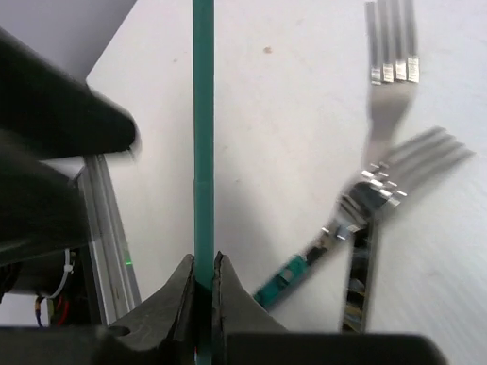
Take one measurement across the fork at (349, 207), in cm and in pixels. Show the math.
Actual span ≈ 2.1 cm
Edges: (340, 195), (364, 227)
Apparent span = √((364 - 340)² + (227 - 195)²) = 40 px
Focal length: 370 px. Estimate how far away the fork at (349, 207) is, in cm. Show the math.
Distance = focal length · actual span / apparent span = 370 · 2.1 / 40 = 19.4 cm
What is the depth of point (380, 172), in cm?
19.9
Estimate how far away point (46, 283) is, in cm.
37.1
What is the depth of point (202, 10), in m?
0.092
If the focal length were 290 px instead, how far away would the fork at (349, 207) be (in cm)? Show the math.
Distance = focal length · actual span / apparent span = 290 · 2.1 / 40 = 15.2 cm
